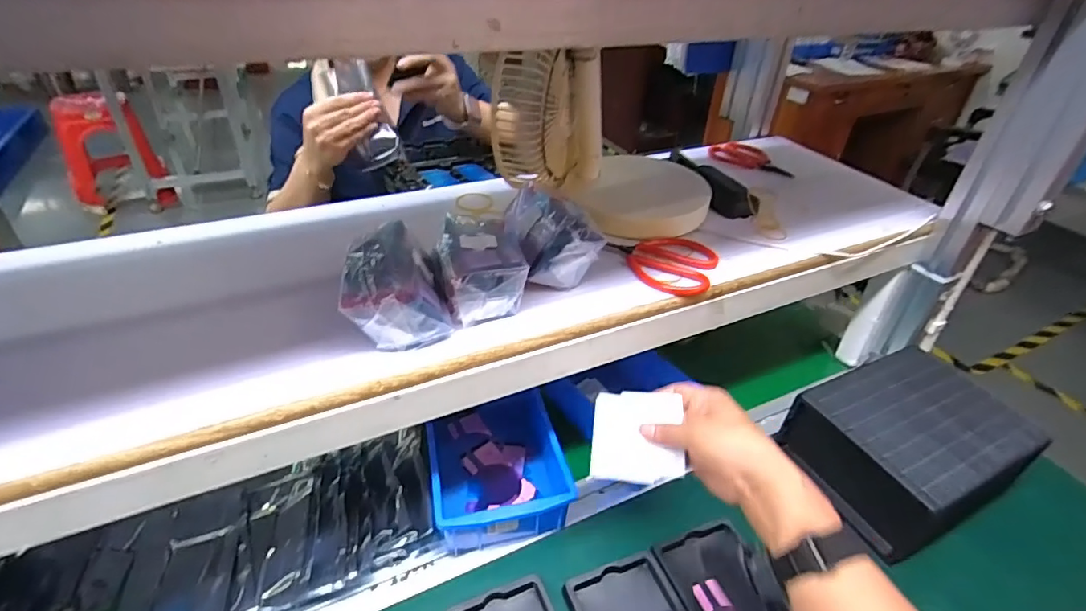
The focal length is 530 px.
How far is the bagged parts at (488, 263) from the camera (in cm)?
45.3
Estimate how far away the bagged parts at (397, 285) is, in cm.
42.0
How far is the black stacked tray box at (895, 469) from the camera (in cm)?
59.1
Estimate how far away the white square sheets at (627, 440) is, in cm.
47.0
